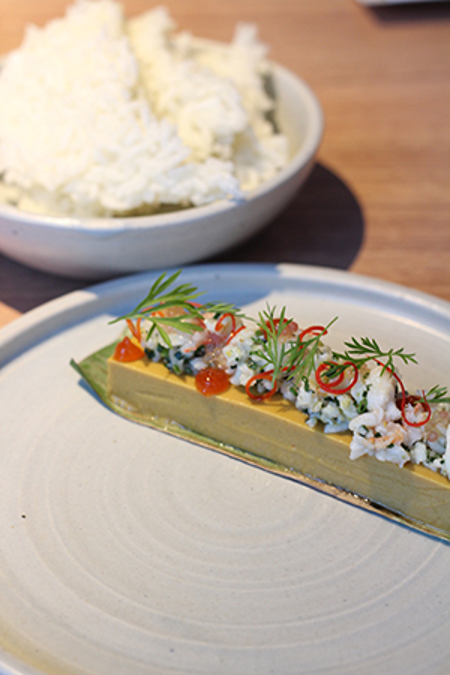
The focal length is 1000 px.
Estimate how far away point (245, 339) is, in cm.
36.0
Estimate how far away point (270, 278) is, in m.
0.428
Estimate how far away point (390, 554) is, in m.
0.330
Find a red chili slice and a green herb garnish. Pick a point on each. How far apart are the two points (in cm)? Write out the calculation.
Red chili slice: pixel (408, 399), depth ≈ 34.4 cm
Green herb garnish: pixel (177, 302), depth ≈ 37.1 cm
Gap across the image ≈ 8.8 cm
Depth gap = 37.1 - 34.4 = 2.7 cm
Distance = √(gap across the image² + depth gap²) = √(8.8² + 2.7²) = 9.2 cm
